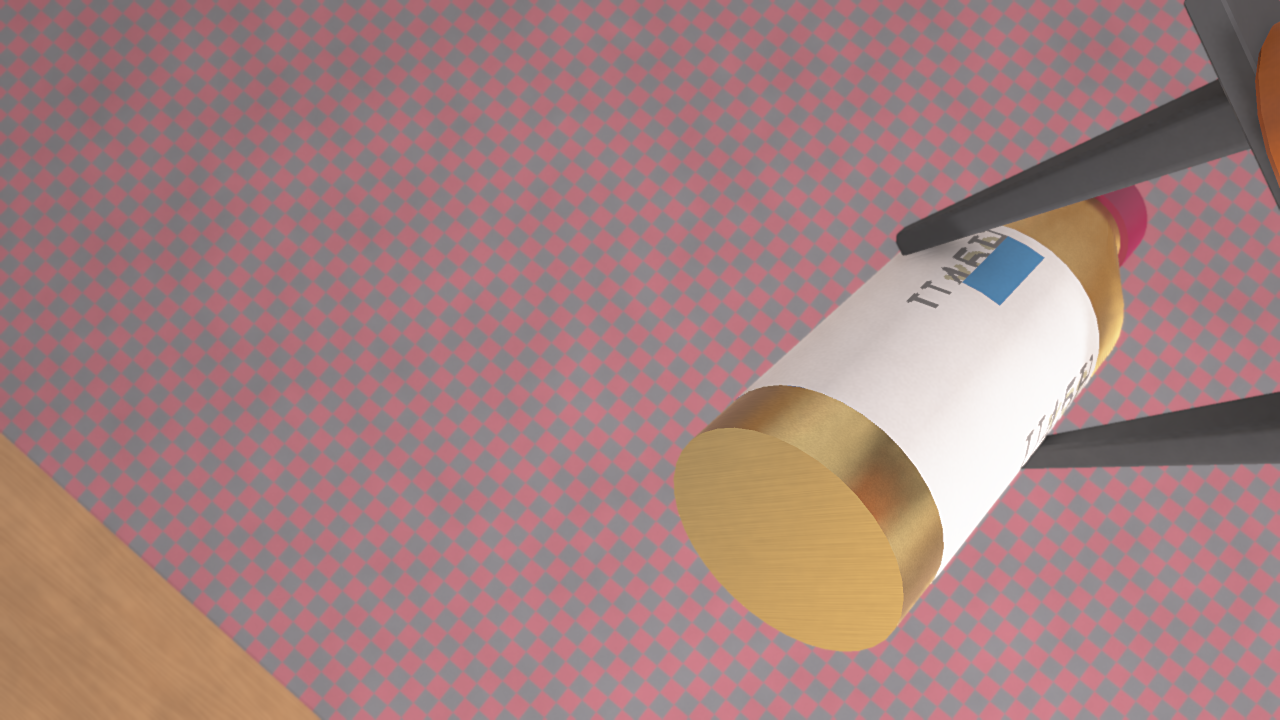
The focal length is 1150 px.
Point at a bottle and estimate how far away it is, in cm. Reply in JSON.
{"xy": [904, 421], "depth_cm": 20.8}
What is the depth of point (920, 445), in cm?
20.7
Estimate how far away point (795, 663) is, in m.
0.559
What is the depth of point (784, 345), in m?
0.583
